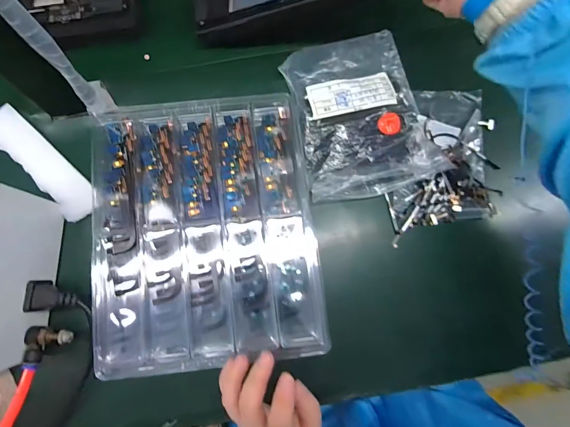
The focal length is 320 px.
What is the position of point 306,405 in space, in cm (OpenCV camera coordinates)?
(1.7, 16.1, 27.4)

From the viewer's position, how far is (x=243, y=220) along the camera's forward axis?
0.33 m

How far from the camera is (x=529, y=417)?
111.1 cm

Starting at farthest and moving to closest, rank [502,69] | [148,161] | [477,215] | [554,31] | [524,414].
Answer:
[524,414] > [477,215] > [148,161] > [502,69] > [554,31]

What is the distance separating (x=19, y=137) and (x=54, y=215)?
107 mm

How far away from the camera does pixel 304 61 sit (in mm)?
377

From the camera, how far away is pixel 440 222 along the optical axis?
0.37 metres

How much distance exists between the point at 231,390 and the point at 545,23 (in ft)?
1.16

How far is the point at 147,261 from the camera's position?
30.9cm

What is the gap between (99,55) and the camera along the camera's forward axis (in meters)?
0.36

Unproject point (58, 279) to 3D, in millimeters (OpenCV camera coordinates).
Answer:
(-242, 71, 320)

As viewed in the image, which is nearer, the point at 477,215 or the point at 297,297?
the point at 297,297

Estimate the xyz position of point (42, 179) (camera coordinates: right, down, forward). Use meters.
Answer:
(-0.270, -0.038, 0.331)

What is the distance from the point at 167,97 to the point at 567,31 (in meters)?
0.37

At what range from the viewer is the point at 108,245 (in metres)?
0.30

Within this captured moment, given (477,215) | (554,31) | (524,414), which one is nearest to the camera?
(554,31)

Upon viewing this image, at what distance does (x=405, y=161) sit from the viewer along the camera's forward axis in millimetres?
377

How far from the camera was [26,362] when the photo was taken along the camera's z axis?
0.898 ft

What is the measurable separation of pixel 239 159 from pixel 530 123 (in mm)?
252

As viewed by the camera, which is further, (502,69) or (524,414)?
(524,414)

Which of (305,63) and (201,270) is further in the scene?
(305,63)

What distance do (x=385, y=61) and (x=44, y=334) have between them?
0.46 metres

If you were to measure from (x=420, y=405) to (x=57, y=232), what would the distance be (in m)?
0.42
